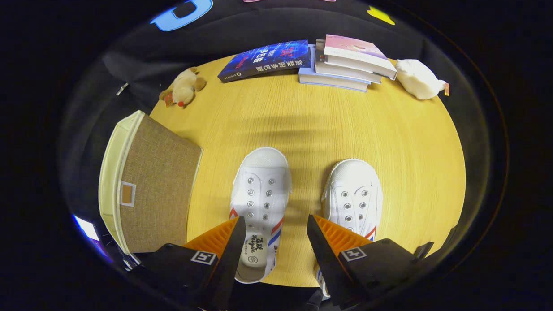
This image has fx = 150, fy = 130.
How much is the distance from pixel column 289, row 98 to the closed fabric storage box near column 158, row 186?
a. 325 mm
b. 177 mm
a
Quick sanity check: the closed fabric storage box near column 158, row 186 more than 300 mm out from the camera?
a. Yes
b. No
b
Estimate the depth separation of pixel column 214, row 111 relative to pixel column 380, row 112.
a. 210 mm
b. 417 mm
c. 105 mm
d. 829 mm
c
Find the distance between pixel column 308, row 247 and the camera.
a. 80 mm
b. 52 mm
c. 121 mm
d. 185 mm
d
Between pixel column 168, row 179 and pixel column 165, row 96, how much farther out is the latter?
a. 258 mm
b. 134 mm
b
